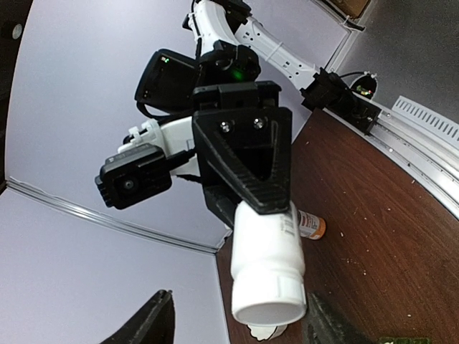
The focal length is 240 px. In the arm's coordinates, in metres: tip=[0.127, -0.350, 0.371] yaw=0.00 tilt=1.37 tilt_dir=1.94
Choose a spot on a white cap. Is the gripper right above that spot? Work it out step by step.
White cap: pixel (268, 297)
Going straight down, the gripper lands at: (454, 296)
Error right in the picture ≈ 0.023 m (measured parallel to the ground, though from here the point appears left of the landing spot)
Error up in the picture ≈ -0.002 m
Picture right, in the arm's axes = (cos(yaw), sin(yaw)) = (cos(0.00), sin(0.00)) = (1.000, 0.000)
Picture up, in the arm's axes = (-sin(yaw), cos(yaw)) = (0.000, 1.000)
Move = error right × picture right + error up × picture up = 0.023 × (1.000, 0.000) + (-0.002) × (0.000, 1.000) = (0.023, -0.002) m
Target = tip + move = (0.127, -0.350) + (0.023, -0.002) = (0.150, -0.352) m
Length of the move = √(0.023² + (-0.002)²) = 0.023 m
Lined up (within 0.02 m)? 0.023 ≥ 0.02, so no
